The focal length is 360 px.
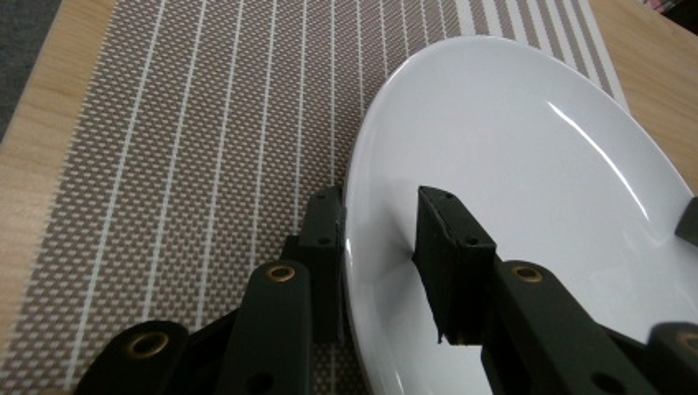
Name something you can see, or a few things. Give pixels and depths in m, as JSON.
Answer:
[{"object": "plate", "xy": [529, 165], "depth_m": 0.167}]

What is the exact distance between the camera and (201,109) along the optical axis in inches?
4.52

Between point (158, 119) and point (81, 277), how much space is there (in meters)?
0.049

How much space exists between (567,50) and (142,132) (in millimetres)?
263

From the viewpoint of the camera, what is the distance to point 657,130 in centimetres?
25.8

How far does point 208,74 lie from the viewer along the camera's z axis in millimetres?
120

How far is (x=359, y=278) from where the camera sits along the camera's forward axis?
8.2 centimetres

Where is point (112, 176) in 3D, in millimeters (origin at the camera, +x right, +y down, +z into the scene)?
(-65, -6, 97)

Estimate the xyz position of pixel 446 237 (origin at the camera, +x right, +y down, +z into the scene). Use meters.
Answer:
(0.021, 0.009, 0.076)

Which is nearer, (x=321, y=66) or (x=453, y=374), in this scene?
(x=453, y=374)

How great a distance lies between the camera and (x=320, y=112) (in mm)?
134

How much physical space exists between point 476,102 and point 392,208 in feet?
0.272

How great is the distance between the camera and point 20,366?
0.077m

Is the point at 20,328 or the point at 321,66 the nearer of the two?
the point at 20,328

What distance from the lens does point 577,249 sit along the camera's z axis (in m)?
0.163

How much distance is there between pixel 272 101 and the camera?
0.127m

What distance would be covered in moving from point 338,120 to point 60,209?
9.0 cm

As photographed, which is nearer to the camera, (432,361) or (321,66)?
(432,361)
